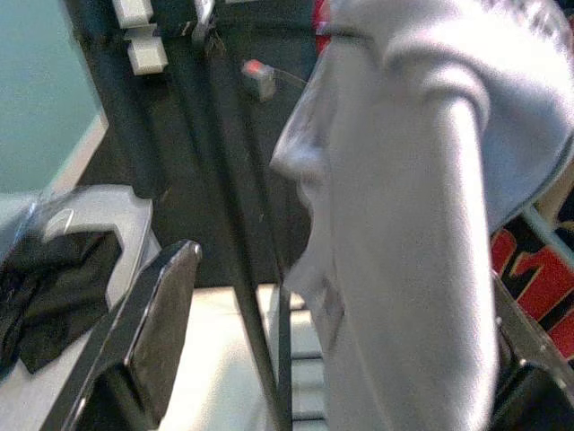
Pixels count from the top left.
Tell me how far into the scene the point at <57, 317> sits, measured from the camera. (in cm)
54.0 centimetres.
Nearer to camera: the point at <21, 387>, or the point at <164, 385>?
The point at <164, 385>.
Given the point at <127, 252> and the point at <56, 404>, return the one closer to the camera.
The point at <56, 404>.
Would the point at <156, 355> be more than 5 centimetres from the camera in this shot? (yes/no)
Yes.
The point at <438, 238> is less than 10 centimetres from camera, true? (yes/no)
Yes.
